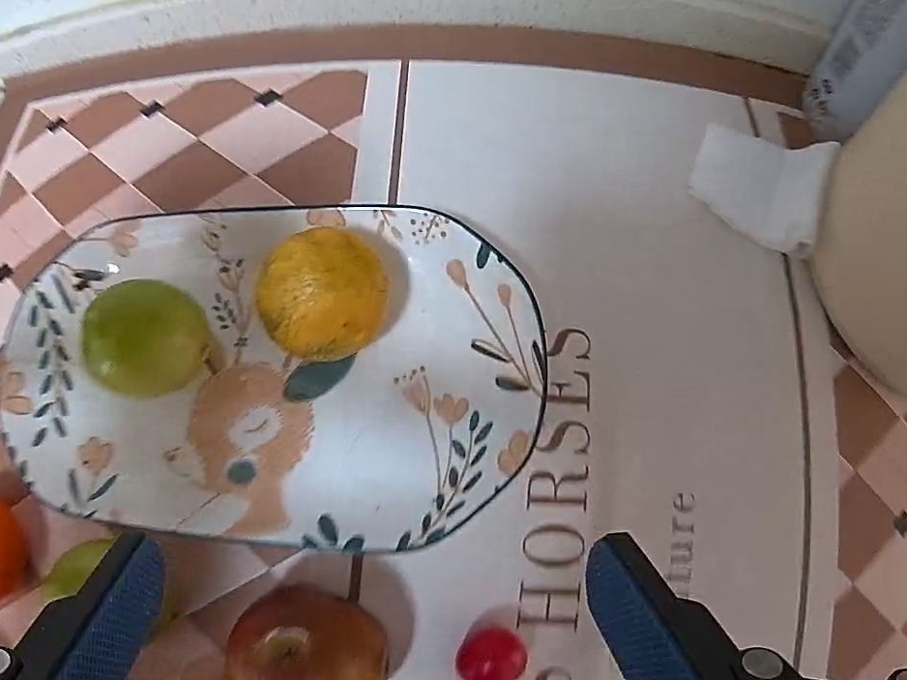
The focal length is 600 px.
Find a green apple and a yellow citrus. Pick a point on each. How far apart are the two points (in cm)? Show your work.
Green apple: at (146, 340), depth ≈ 25.0 cm
Yellow citrus: at (322, 293), depth ≈ 23.2 cm
Difference across the image ≈ 8.2 cm
Depth difference = 25.0 - 23.2 = 1.8 cm
Distance = √(difference across the image² + depth difference²) = √(8.2² + 1.8²) = 8.4 cm
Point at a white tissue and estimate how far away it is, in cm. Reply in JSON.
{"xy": [760, 185], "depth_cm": 27.3}
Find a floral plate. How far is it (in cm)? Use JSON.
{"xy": [475, 398], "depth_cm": 26.3}
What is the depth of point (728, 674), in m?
0.065
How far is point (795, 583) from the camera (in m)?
0.228
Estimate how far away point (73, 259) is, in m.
0.295
